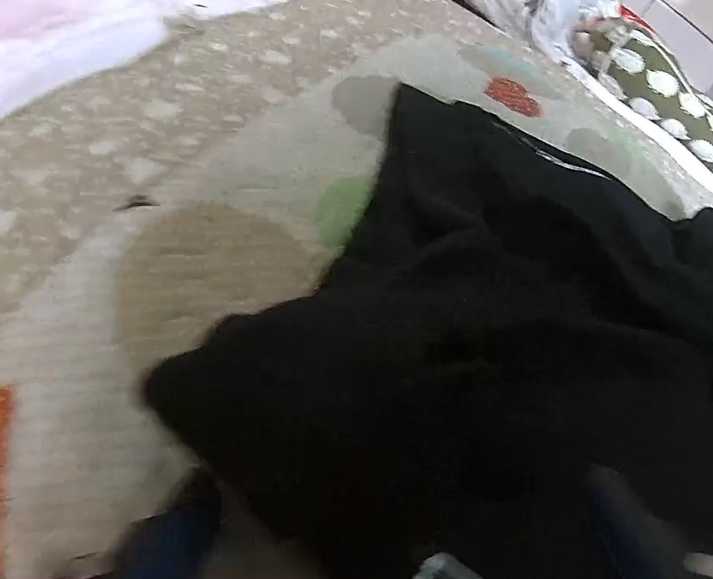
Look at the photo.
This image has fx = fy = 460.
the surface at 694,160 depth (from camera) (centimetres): 46
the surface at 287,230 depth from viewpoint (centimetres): 17
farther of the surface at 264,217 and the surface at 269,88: surface at 269,88
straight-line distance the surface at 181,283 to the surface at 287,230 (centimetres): 5
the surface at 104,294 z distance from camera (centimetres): 13
